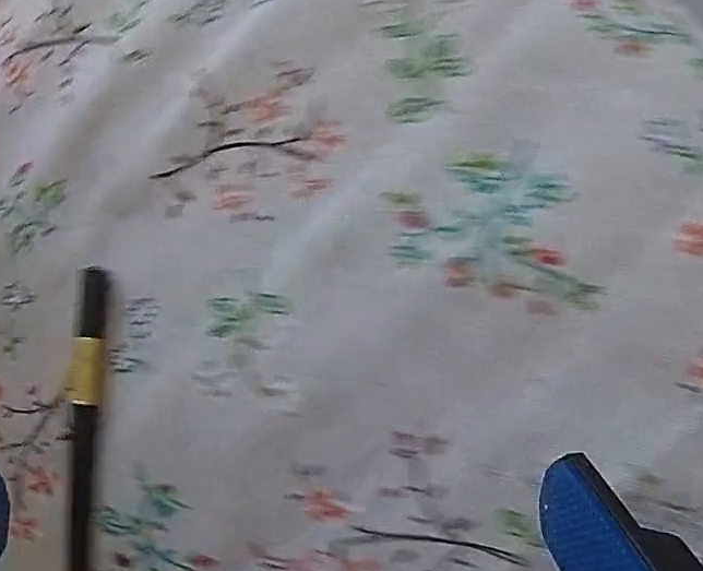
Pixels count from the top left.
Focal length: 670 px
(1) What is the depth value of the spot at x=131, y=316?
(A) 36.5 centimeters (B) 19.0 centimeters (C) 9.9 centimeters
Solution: B
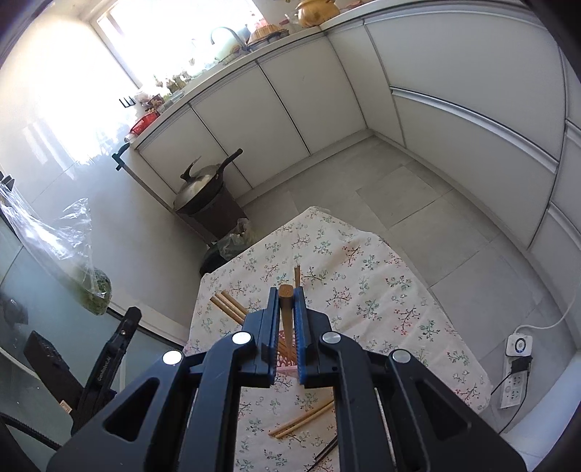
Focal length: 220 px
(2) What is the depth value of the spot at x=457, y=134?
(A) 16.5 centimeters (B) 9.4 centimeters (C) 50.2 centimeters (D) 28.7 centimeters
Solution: C
